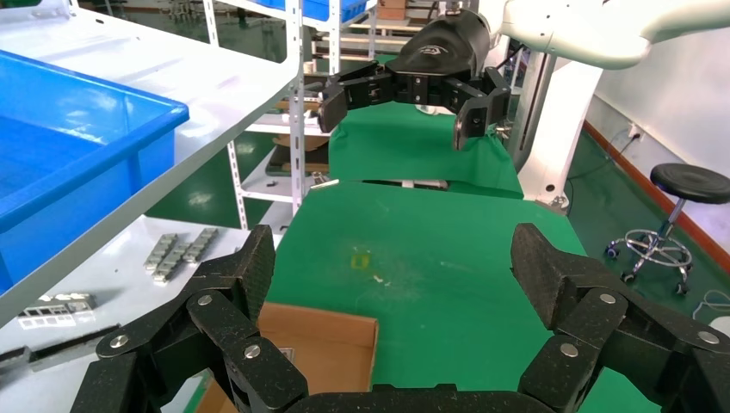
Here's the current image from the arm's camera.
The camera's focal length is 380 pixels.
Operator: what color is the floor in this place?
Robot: dark green
Operator: How much more distant from the viewpoint is the spot at pixel (710, 222) than the spot at pixel (478, 312)? Measure in centimeters. Return JSON.
Robot: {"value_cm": 170.6}
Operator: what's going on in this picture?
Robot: a robot gripper's black jaws reach over a green surface, with another robot arm ahead and white shelves holding a blue bin off to the left.
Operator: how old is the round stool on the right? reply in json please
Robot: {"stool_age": null, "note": "can't tell from the photo"}
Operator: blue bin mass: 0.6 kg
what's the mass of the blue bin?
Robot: 0.6 kg
